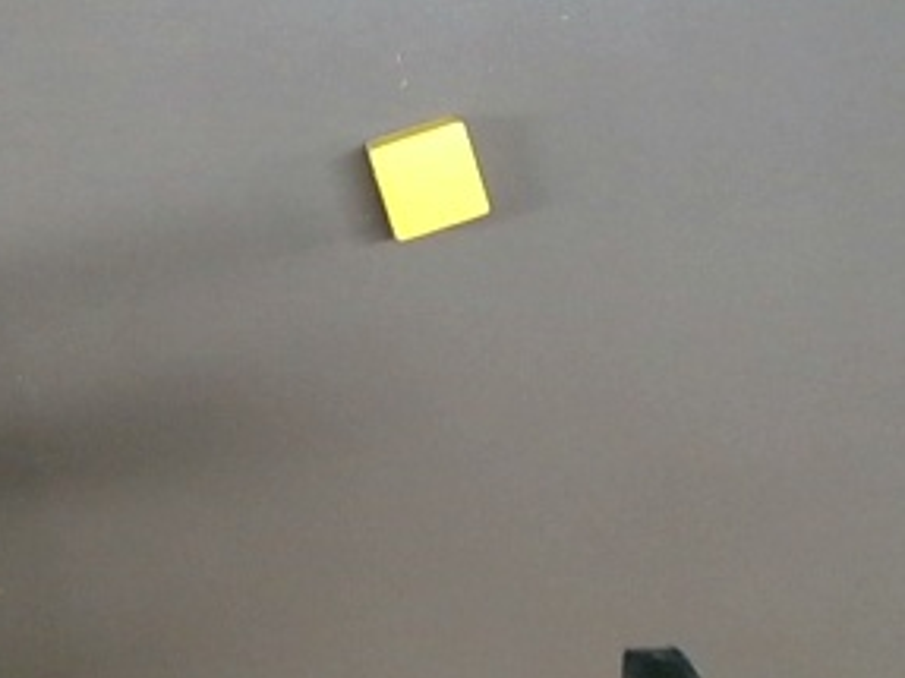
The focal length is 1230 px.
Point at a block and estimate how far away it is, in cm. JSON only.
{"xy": [424, 181], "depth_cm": 61.9}
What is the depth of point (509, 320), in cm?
67.2
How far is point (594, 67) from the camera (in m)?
0.651
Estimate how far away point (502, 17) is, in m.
0.646
